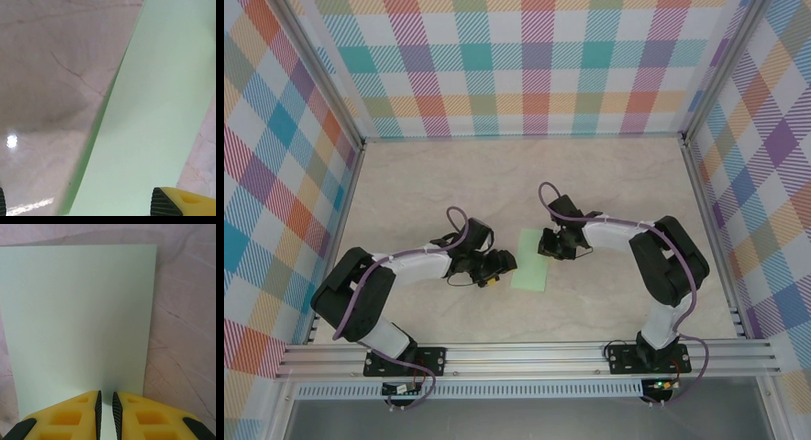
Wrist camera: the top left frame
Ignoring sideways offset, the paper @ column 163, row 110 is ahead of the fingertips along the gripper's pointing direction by 2.2 inches.
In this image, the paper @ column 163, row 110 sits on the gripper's right.
